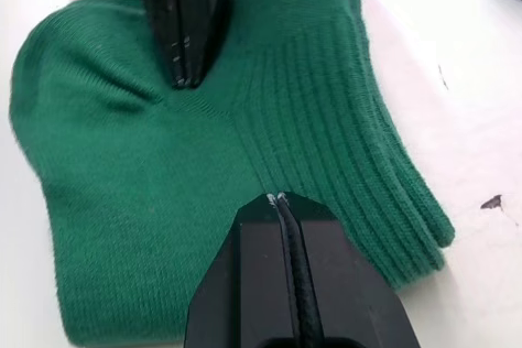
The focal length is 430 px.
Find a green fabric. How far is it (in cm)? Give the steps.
Location: (148, 166)
Edges: (43, 189), (384, 109)
Size in the image = √((384 − 43)² + (189 − 109)²) = 350 px
Physical size ≈ 8.8 cm
Depth = focal length × physical size ÷ size in the image = 430 × 8.8 ÷ 350 = 10.8 cm
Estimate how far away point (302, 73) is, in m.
0.120
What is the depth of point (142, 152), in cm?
11.6
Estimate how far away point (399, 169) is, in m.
0.102
